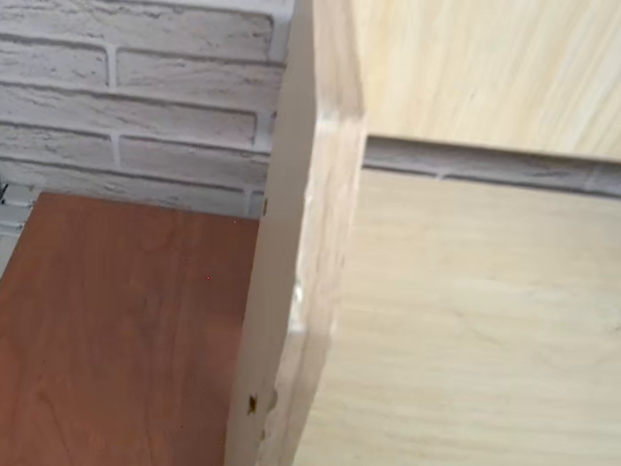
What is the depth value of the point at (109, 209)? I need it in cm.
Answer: About 58.2 cm
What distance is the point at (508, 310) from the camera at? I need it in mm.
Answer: About 263 mm
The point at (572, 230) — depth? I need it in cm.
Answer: About 30.3 cm
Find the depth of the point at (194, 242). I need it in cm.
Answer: About 57.7 cm
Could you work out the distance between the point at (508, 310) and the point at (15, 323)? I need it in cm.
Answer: About 40.2 cm
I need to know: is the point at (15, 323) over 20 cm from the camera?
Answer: Yes
